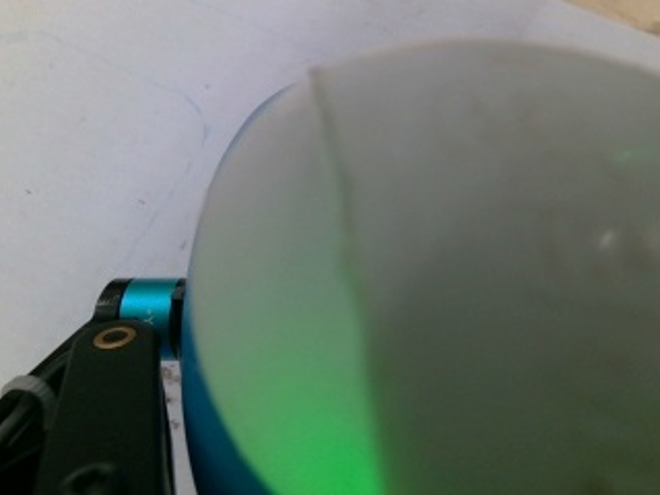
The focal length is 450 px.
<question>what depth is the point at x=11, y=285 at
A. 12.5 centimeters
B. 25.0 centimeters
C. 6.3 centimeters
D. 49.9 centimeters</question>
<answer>B.</answer>
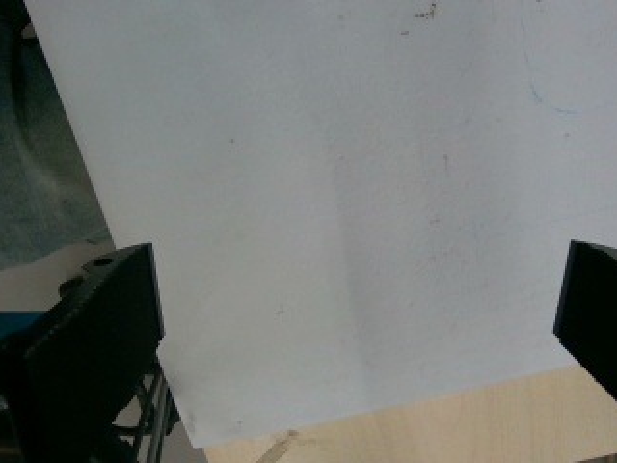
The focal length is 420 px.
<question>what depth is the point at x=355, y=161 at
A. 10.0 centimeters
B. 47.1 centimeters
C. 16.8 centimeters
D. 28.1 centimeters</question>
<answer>D.</answer>
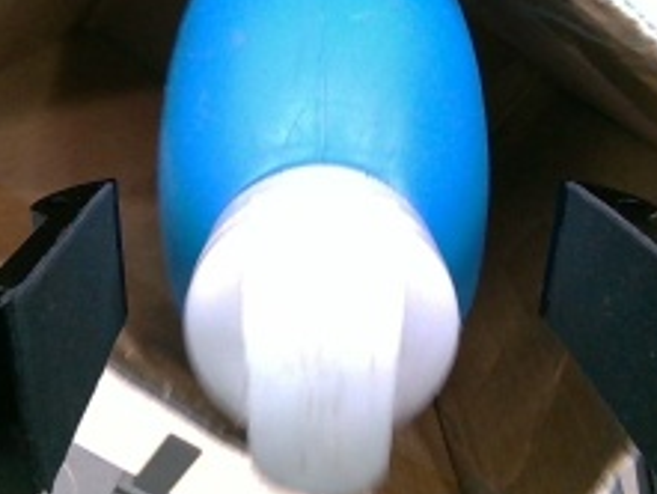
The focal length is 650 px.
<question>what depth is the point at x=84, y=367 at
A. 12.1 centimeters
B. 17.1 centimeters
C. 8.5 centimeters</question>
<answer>C.</answer>
